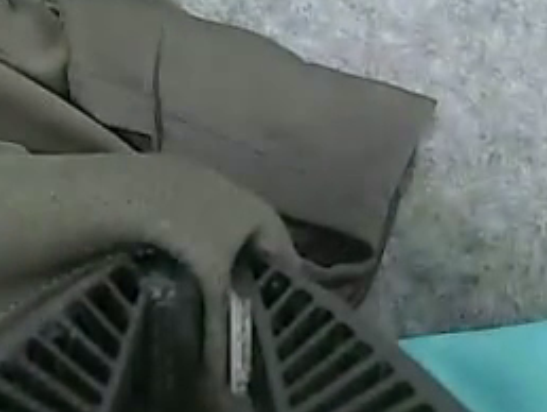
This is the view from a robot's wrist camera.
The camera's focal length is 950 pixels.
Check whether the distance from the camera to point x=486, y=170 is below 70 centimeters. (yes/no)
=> Yes.
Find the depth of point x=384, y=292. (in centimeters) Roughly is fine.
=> Measured from the camera, point x=384, y=292 is 33 centimeters away.
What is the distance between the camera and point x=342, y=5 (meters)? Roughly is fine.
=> Relative to the camera, point x=342, y=5 sits at a depth of 0.36 meters.
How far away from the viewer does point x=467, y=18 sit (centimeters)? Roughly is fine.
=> Point x=467, y=18 lies at roughly 37 centimeters from the camera.
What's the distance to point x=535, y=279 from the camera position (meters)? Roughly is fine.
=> From the viewpoint of this photo, point x=535, y=279 is 0.35 meters away.
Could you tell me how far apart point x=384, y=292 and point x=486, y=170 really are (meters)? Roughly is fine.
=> The direct distance between point x=384, y=292 and point x=486, y=170 works out to 0.06 meters.
